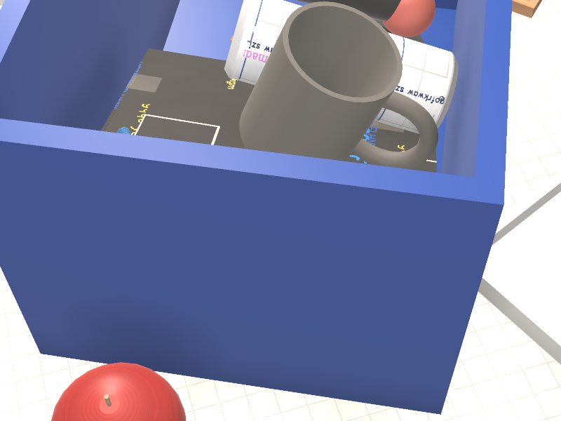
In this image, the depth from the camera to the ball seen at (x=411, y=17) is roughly 0.718 m.
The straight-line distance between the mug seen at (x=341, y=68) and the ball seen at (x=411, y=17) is 0.206 m.
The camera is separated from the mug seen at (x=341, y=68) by 0.534 m.
